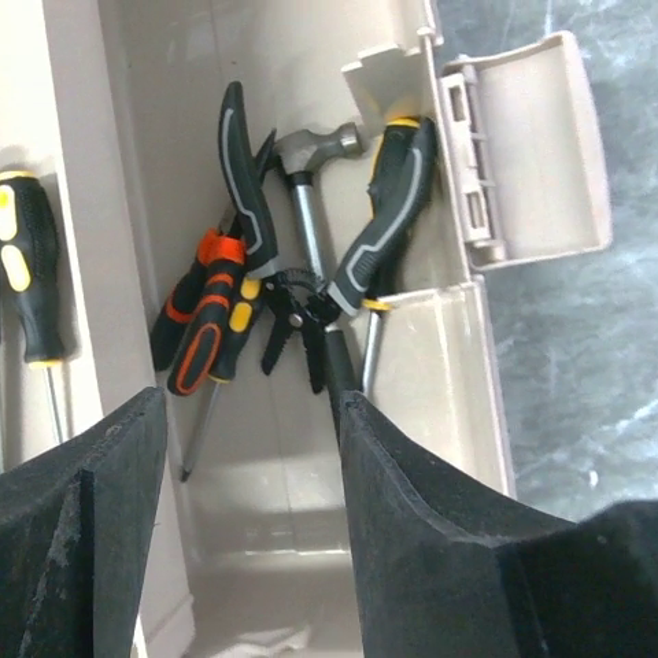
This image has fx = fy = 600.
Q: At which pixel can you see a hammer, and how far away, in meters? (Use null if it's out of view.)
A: (315, 148), 0.342 m
